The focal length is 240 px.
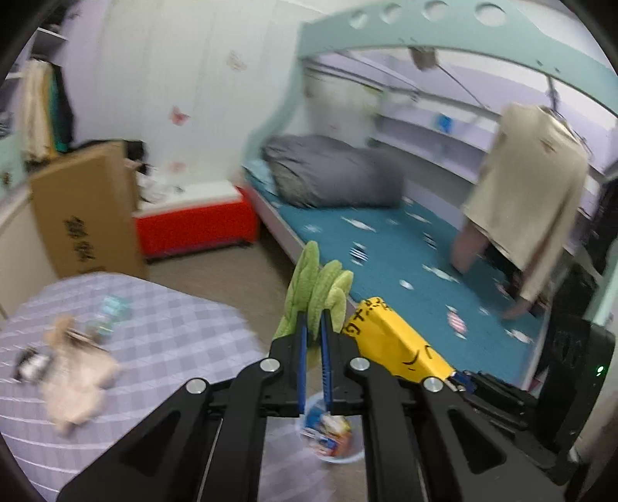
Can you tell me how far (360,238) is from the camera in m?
1.14

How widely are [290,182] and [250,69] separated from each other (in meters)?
0.91

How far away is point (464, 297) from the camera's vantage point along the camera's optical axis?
87.5 cm

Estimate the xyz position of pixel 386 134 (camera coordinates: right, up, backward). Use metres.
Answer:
(0.685, 1.129, -1.886)

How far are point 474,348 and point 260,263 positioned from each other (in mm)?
1300

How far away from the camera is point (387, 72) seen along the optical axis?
1216 mm

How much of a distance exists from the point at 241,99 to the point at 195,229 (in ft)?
3.05

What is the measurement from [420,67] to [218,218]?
4.551ft

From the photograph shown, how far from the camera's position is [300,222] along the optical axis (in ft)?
3.81

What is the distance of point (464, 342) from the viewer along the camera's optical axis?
2.180 feet

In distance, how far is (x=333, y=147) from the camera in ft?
5.02

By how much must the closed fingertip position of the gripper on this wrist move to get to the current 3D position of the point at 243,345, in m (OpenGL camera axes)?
(-0.084, -0.075, -0.146)

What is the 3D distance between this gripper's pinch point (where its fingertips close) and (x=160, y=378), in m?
0.22

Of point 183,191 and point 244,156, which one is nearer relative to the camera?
point 183,191

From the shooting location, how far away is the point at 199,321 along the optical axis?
0.29 metres

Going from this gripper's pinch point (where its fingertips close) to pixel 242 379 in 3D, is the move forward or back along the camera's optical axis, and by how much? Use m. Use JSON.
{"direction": "back", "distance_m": 0.062}

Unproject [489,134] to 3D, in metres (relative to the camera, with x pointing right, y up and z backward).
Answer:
(1.200, 0.835, -1.098)

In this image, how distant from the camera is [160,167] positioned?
128.2 centimetres

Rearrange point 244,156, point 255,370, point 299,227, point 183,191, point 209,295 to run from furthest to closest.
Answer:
point 244,156 > point 183,191 > point 209,295 > point 299,227 > point 255,370

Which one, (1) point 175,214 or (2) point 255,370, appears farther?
(1) point 175,214

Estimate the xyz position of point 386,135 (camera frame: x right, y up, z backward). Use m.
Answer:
(0.689, 1.112, -1.880)

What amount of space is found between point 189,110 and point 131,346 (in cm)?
152.3

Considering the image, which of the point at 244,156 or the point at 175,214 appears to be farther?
the point at 244,156

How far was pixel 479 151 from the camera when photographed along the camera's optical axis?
3.915ft

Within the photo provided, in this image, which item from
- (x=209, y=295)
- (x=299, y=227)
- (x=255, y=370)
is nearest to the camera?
(x=255, y=370)

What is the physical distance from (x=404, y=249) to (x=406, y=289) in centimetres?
32.4

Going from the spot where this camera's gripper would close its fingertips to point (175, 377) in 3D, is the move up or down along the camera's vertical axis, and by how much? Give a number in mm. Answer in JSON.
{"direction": "down", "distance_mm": 104}
